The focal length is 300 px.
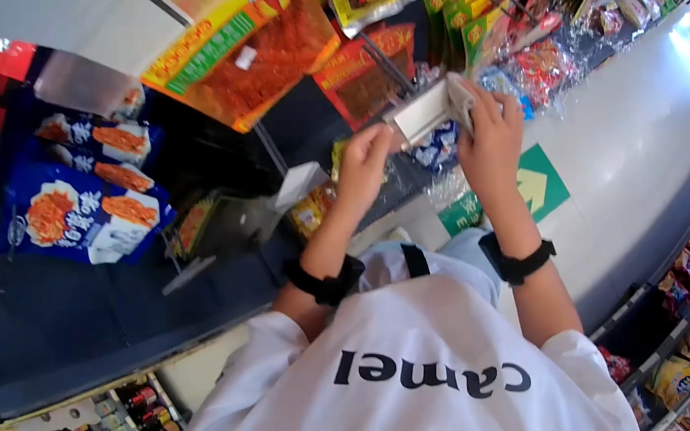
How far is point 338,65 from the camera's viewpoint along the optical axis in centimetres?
38.9

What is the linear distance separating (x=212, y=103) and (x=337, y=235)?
0.633 ft

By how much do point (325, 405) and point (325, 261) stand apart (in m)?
0.18

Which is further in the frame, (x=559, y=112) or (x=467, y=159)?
(x=559, y=112)

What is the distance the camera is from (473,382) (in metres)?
0.19

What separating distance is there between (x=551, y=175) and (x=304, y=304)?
1.28 meters

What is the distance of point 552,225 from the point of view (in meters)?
1.08

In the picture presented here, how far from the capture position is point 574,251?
1031 mm

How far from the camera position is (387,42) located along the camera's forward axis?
1.279ft

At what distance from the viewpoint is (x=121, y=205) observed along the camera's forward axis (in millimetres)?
265

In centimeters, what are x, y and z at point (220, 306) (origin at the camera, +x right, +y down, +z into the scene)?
(-33.4, 24.1, 73.4)

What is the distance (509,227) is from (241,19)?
1.087ft

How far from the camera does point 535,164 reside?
114.1cm

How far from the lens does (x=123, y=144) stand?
284 mm

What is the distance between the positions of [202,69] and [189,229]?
329 mm

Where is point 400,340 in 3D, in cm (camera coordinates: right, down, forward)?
(4.5, 10.5, 23.6)

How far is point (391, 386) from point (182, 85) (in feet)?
0.99

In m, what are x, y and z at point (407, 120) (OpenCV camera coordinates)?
(0.068, -0.105, 0.319)

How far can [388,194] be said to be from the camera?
1.13 metres
